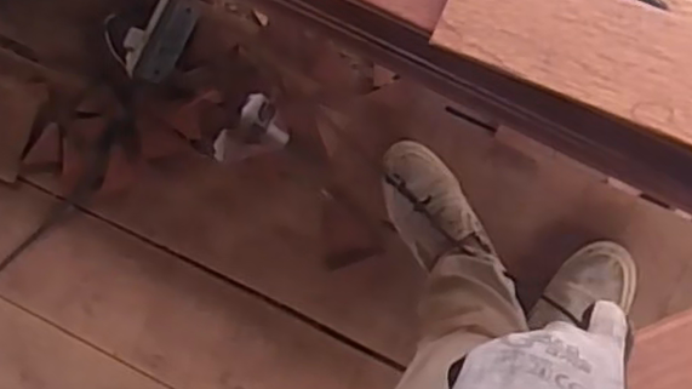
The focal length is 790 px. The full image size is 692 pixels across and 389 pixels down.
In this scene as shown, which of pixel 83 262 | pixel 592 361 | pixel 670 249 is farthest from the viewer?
pixel 83 262

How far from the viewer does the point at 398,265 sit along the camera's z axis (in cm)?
122.9

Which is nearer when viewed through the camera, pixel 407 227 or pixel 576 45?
pixel 576 45

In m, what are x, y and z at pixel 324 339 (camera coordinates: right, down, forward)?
(-0.035, 0.227, 1.244)

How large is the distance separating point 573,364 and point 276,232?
830mm

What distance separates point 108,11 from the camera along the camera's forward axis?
1.19 metres

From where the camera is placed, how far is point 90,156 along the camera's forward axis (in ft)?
4.09

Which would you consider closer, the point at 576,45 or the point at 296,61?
the point at 576,45

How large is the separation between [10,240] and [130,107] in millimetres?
301

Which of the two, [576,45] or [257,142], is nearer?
[576,45]

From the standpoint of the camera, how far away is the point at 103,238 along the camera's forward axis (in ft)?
4.12

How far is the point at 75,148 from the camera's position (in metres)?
1.25

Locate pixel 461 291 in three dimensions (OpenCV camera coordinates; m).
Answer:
(0.143, 0.120, 1.002)

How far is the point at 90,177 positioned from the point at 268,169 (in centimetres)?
29.6

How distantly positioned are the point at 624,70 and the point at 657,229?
74.3cm

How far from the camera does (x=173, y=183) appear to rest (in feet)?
4.06

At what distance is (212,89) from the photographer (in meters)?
1.20

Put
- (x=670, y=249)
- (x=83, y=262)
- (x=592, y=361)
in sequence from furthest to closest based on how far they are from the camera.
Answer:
(x=83, y=262)
(x=670, y=249)
(x=592, y=361)

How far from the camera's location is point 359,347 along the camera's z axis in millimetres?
1239

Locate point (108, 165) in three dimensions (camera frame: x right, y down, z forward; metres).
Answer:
(-0.382, -0.047, 1.244)

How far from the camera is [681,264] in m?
1.14

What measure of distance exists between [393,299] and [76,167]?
1.796ft

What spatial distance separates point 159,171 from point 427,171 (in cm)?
42.6
